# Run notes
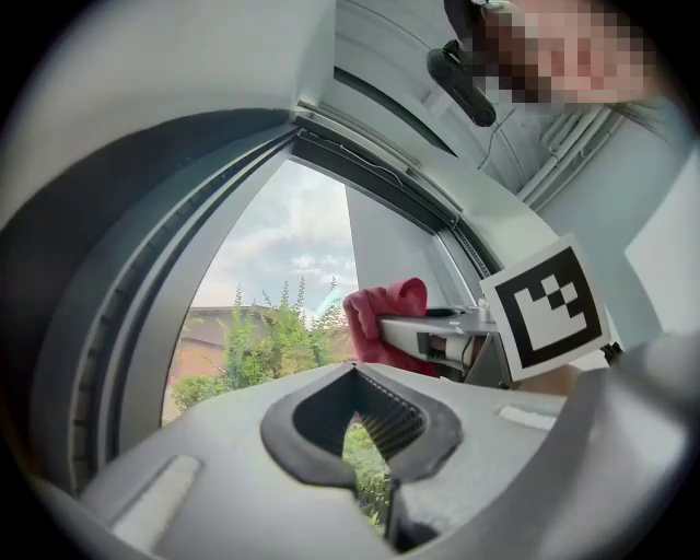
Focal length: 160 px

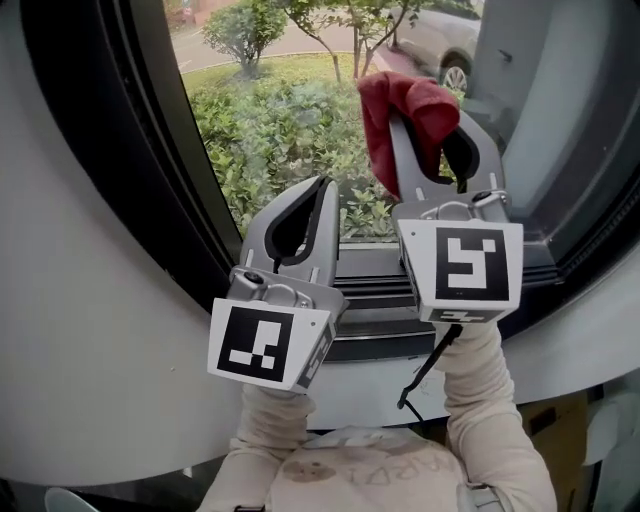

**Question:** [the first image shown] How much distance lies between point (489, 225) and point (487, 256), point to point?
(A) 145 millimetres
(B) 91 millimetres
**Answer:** (A) 145 millimetres

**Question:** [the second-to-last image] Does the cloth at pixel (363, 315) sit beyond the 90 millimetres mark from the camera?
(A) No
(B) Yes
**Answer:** (B) Yes

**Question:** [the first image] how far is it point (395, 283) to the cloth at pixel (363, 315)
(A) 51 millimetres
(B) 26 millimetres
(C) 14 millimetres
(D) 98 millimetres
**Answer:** (A) 51 millimetres

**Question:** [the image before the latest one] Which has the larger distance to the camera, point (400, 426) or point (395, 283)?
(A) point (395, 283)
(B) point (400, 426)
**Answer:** (A) point (395, 283)

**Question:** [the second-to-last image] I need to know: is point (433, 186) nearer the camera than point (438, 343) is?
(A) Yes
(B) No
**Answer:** (B) No

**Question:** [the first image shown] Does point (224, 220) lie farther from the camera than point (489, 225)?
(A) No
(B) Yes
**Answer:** (A) No

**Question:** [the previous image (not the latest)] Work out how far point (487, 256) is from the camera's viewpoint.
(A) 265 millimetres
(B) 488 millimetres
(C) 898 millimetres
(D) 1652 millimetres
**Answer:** (B) 488 millimetres

